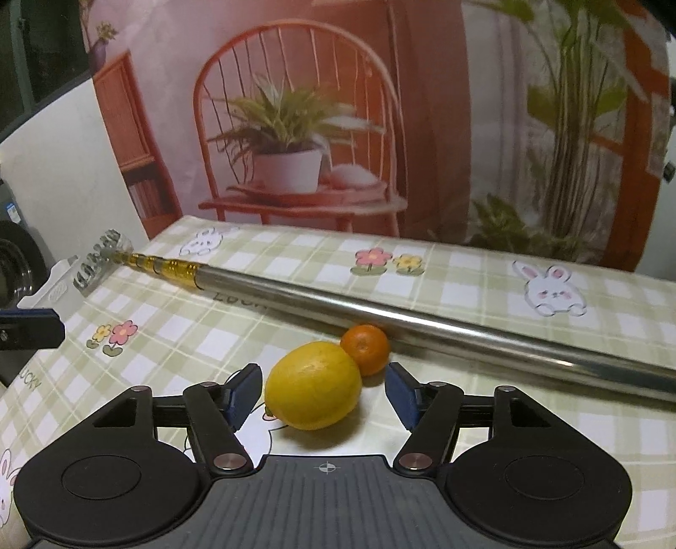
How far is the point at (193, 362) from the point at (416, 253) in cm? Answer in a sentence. The 3D distance between the point at (193, 362) and the point at (416, 253) comes to 26.4 cm.
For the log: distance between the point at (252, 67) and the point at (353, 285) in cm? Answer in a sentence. Going straight from the point at (252, 67) to the point at (353, 285) covers 44.1 cm.
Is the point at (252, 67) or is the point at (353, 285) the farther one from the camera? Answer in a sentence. When the point at (252, 67) and the point at (353, 285) are compared by camera distance, the farther is the point at (252, 67).
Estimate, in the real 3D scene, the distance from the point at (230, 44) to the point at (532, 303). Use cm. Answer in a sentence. Taking depth into account, the point at (230, 44) and the point at (532, 303) are 61.1 cm apart.
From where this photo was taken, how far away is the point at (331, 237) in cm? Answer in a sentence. The photo places the point at (331, 237) at a depth of 40.9 cm.
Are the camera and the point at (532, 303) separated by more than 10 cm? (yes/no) yes
